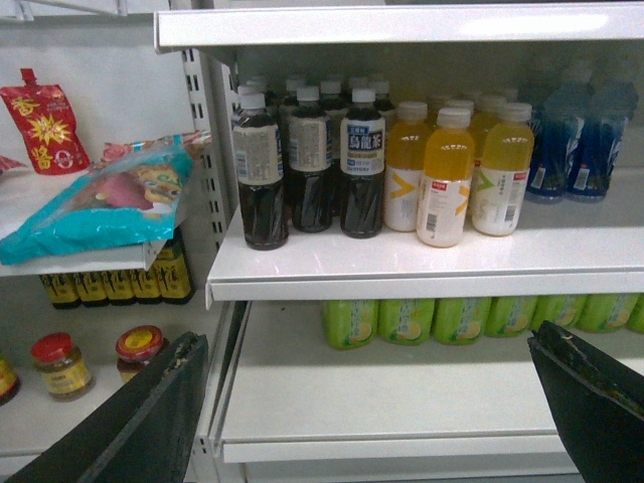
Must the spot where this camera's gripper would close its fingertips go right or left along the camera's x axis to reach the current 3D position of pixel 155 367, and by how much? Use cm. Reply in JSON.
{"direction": "left", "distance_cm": 4.3}

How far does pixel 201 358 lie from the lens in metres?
0.103

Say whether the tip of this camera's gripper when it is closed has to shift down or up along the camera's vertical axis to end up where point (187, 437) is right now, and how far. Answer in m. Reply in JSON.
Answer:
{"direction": "down", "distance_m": 0.023}

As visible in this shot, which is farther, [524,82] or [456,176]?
[524,82]

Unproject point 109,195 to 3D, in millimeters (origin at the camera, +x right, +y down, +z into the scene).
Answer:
(-283, -68, 527)

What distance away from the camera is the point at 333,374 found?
2.363 feet

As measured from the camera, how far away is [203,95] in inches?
29.71

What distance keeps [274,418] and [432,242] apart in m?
0.374

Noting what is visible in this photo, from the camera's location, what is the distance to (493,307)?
75.1cm

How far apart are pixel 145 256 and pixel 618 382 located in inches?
20.25

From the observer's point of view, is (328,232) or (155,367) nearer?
(155,367)

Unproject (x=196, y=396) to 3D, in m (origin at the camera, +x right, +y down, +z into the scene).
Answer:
(-0.032, 0.037, 0.099)

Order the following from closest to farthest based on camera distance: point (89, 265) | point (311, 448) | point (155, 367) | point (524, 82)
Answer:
point (155, 367) → point (89, 265) → point (311, 448) → point (524, 82)

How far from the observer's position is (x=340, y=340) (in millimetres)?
753

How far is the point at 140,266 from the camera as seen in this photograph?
0.509 m

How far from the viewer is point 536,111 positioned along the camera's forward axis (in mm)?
677

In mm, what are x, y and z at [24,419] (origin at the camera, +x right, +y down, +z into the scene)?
(-489, 280, 655)

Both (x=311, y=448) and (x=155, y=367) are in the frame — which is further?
(x=311, y=448)

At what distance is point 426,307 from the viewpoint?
0.732 meters

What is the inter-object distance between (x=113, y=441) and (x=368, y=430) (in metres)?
0.622

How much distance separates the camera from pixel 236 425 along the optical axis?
637mm

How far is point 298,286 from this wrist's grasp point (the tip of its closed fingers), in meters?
0.430

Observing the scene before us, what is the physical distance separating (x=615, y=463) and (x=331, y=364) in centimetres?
68.7

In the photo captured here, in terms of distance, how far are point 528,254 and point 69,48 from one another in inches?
31.90

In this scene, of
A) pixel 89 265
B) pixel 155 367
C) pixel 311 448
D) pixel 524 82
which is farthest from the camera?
pixel 524 82

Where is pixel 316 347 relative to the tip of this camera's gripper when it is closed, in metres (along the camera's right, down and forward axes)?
(-0.029, 0.170, 0.678)

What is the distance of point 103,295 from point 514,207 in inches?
32.74
